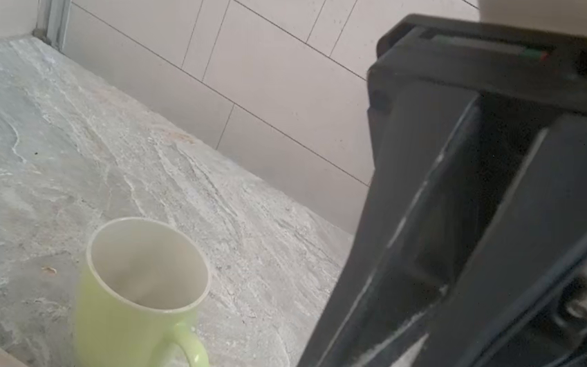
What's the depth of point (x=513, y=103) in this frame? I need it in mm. 110 millimetres.
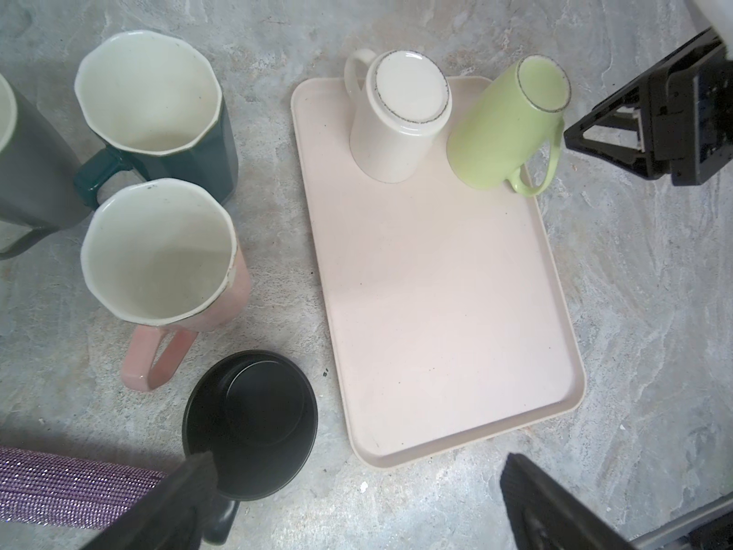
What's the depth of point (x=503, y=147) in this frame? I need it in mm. 319 millimetres.
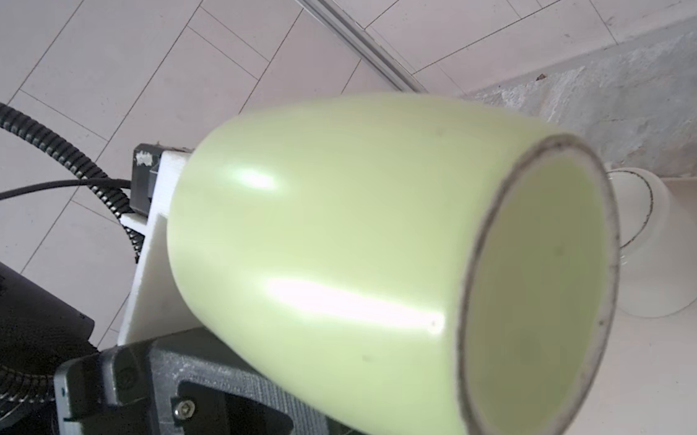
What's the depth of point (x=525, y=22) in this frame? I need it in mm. 567 millimetres.
